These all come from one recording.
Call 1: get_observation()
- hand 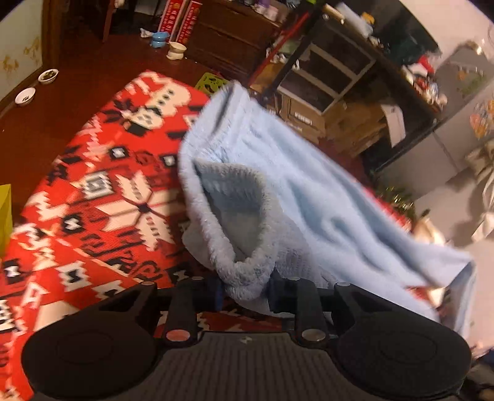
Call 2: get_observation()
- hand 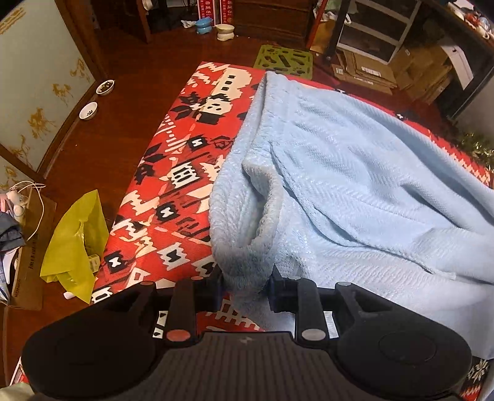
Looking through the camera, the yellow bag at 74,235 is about 555 millimeters away.
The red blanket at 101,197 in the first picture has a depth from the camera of 218 millimeters.
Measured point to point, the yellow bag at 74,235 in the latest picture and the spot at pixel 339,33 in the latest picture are 1485 millimeters apart.
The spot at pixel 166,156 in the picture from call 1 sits 272 millimeters from the camera.
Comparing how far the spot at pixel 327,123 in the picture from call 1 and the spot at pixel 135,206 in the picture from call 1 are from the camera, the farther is the spot at pixel 327,123 in the picture from call 1.
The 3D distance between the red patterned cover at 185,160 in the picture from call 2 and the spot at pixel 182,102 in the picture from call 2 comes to 114 millimeters.
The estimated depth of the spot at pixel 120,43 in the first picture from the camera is 1028 millimeters.
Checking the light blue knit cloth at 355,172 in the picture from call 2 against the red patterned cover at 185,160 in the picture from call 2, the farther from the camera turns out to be the red patterned cover.
